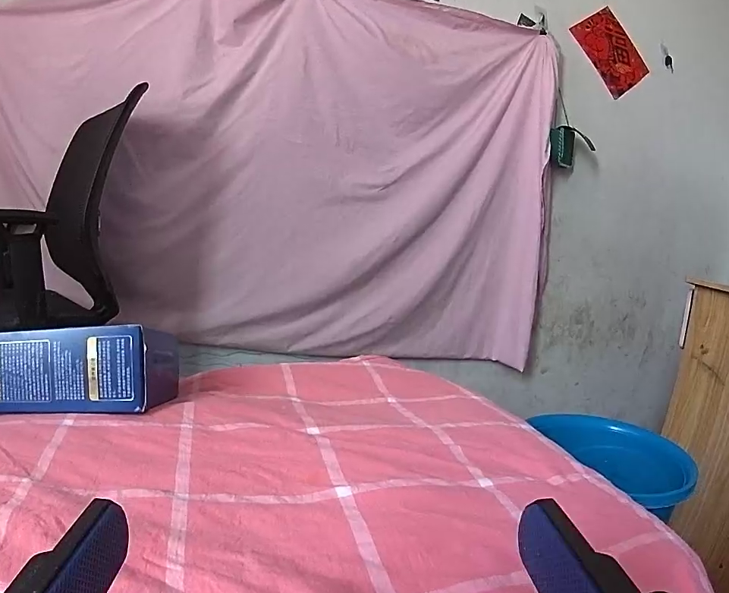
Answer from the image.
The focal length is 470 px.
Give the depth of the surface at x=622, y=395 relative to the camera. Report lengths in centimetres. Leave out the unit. 165.8
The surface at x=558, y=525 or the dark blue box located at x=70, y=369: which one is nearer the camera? surface at x=558, y=525
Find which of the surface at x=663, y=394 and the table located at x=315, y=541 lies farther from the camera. surface at x=663, y=394
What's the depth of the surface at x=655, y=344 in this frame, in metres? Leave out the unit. 1.672
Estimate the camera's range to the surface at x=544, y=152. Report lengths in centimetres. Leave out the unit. 131.2
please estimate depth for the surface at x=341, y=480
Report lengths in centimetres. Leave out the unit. 28.7
